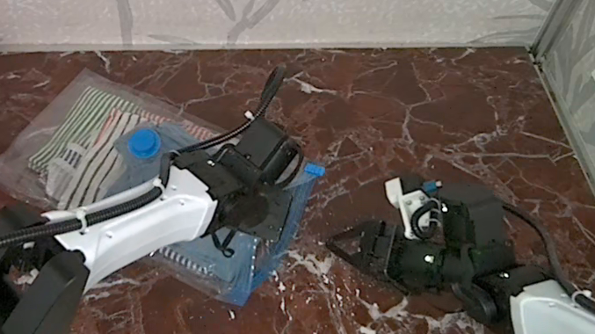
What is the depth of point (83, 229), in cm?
52.9
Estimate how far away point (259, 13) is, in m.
1.215
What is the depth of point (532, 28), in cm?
123.7
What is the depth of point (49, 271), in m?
0.485
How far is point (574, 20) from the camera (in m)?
1.169
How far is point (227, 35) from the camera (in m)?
1.254
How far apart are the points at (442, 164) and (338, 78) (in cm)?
24.1
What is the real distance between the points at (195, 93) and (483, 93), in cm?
51.9
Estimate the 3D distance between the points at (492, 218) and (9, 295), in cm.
49.9
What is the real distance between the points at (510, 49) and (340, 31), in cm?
32.5
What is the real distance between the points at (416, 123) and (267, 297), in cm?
41.6
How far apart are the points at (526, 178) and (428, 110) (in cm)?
19.2
